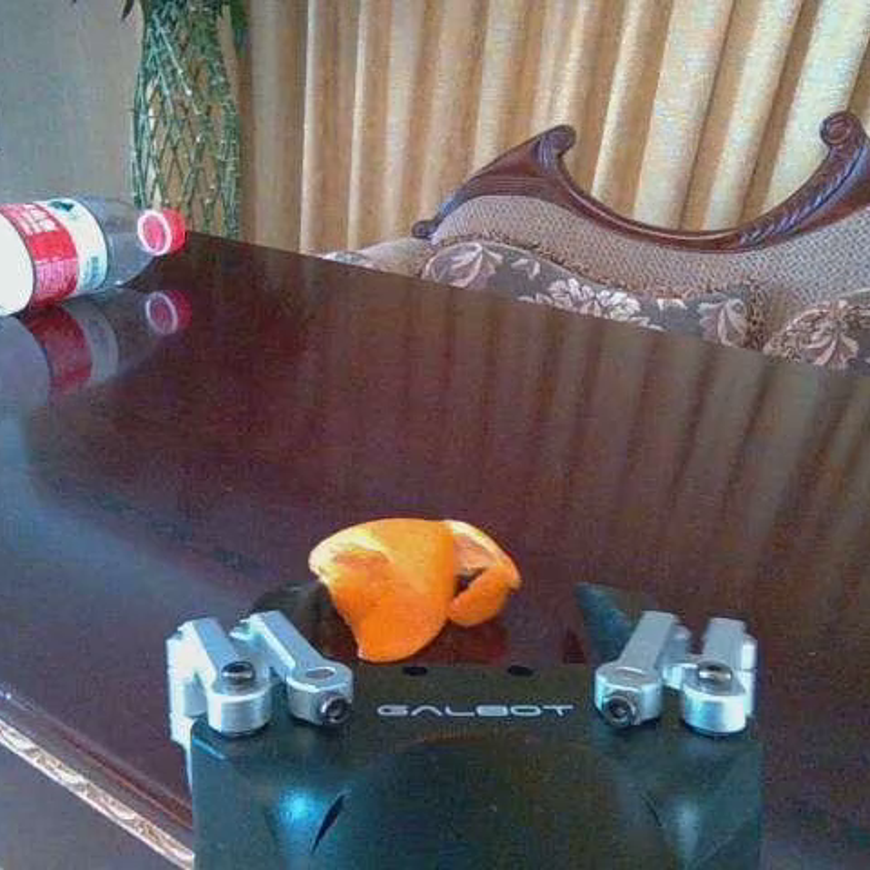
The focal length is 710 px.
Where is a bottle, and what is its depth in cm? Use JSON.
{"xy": [17, 258], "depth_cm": 40.5}
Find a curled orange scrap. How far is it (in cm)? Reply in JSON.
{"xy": [410, 580], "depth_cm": 20.7}
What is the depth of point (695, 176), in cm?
197.3
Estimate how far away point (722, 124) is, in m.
1.894
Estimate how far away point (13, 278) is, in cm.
40.6
